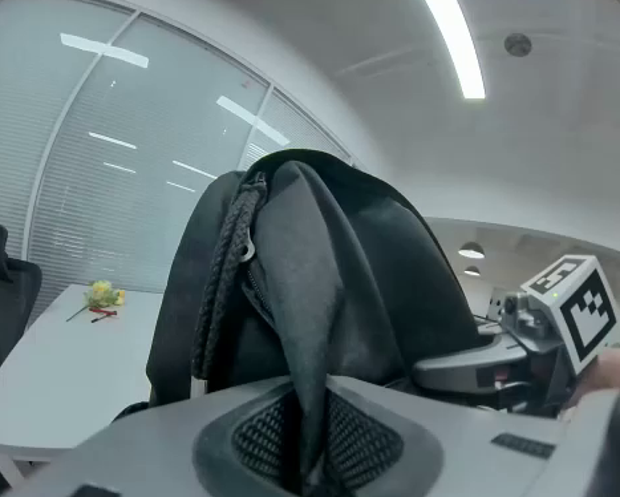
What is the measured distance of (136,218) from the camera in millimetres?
866

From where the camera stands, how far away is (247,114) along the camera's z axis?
124.2 centimetres

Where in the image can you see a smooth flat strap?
(308,327)

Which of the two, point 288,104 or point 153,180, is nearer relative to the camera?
point 153,180

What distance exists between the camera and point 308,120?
1.627 meters

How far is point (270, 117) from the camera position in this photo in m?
1.365

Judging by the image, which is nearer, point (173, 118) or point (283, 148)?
point (173, 118)

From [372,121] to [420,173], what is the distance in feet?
3.132

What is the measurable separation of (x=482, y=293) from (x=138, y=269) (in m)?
8.589

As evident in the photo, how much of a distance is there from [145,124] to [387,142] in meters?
2.709

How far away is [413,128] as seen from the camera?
7.958 ft

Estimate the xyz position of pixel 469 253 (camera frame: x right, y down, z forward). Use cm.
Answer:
(322.2, 0.1, 346.7)

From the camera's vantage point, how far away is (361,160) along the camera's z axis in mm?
2219

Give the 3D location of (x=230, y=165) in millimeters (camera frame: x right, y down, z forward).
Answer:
(-503, -542, 1213)

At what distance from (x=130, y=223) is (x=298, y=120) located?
4.662 feet

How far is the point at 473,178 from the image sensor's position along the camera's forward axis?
2.130 m

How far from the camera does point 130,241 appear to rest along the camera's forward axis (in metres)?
0.855
